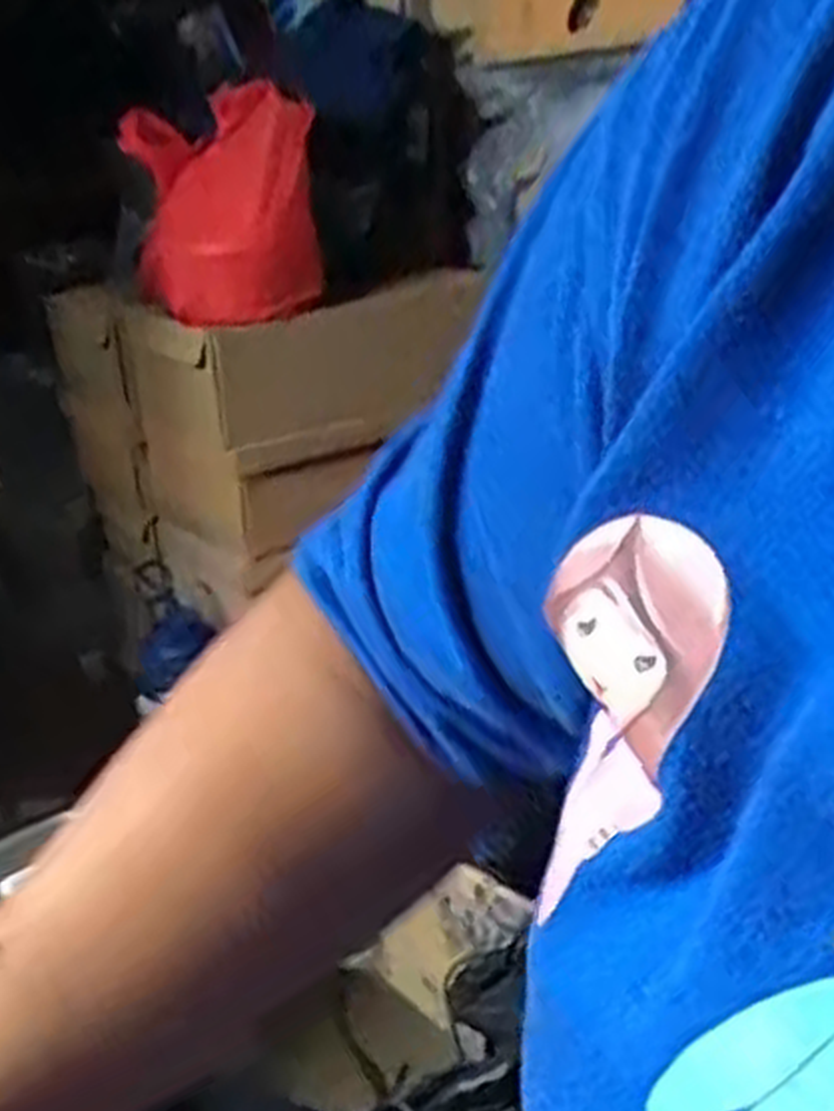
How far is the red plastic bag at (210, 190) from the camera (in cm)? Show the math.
Endpoints: (221, 86), (220, 326)
Real size ≈ 20.9 cm
Size in pixels = √((221 - 220)² + (326 - 86)²) = 240 px
Focal length ≈ 1270 px
Distance from the camera = focal length × real size / size in pixels = 1270 × 20.9 / 240 = 110.6 cm
